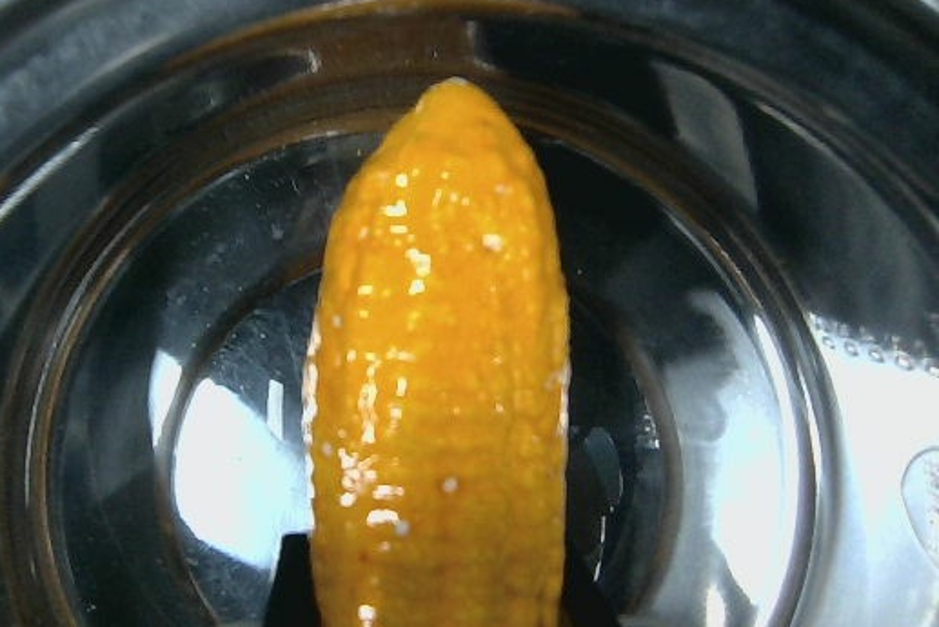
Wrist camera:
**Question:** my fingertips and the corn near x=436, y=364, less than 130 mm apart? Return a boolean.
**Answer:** true

